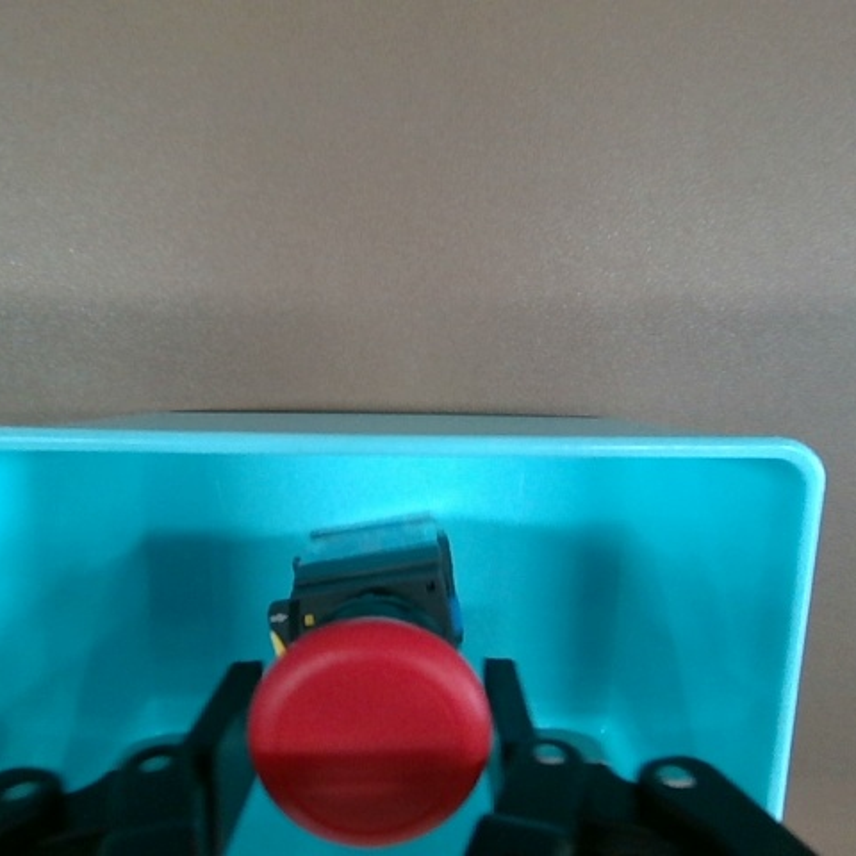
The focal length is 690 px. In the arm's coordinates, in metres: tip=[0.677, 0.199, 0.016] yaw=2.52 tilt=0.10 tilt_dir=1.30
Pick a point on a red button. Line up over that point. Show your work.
Red button: pixel (371, 749)
Going straight down, the gripper lands at: (376, 643)
Gap right in the image ≈ 0.002 m
Gap up in the image ≈ 0.021 m (measured in the arm's xy plane; from this camera angle, the point appears below the landing spot)
Image right, in the arm's axes = (cos(yaw), sin(yaw)) = (cos(2.52), sin(2.52)) = (-0.813, 0.582)
Image up, in the arm's axes = (-sin(yaw), cos(yaw)) = (-0.582, -0.813)
Move = gap right × image right + gap up × image up = 0.002 × (-0.813, 0.582) + 0.021 × (-0.582, -0.813) = (-0.014, -0.016) m
Target = tip + move = (0.677, 0.199) + (-0.014, -0.016) = (0.663, 0.183) m
Distance to move = √((-0.014)² + (-0.016)²) = 0.021 m
Lined up before moving (within 0.02 m)? 0.021 ≥ 0.02, so no
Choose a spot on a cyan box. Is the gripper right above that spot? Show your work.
Cyan box: pixel (698, 571)
Going straight down, the gripper lands at: (376, 643)
Gap right in the image ≈ 0.071 m
Gap up in the image ≈ 0.033 m
Image right, in the arm's axes = (cos(yaw), sin(yaw)) = (cos(2.52), sin(2.52)) = (-0.813, 0.582)
Image up, in the arm's axes = (-sin(yaw), cos(yaw)) = (-0.582, -0.813)
Move = gap right × image right + gap up × image up = 0.071 × (-0.813, 0.582) + 0.033 × (-0.582, -0.813) = (-0.077, 0.014) m
Target = tip + move = (0.677, 0.199) + (-0.077, 0.014) = (0.600, 0.213) m
Distance to move = √((-0.077)² + 0.014²) = 0.078 m
Lined up (within 0.02 m)? 0.078 ≥ 0.02, so no
